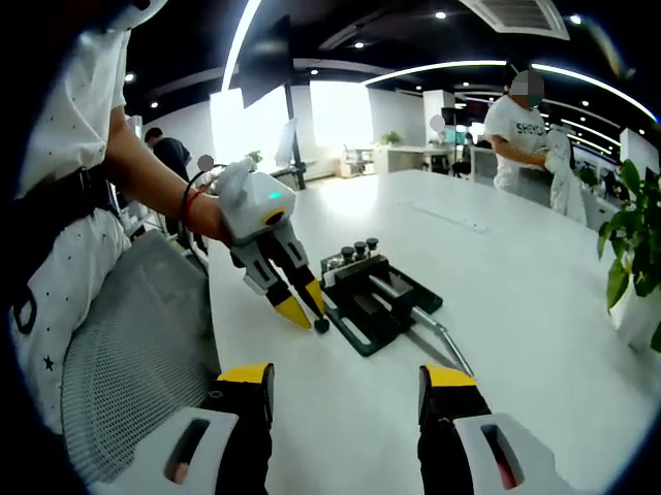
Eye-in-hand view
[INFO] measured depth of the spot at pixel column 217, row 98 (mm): 2958
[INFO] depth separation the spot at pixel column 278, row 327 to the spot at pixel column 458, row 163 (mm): 2857
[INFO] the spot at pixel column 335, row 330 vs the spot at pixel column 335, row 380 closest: spot at pixel column 335, row 380
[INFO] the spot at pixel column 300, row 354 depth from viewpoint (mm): 239
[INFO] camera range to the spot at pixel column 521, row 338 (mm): 199
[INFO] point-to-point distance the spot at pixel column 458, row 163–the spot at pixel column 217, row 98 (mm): 4767
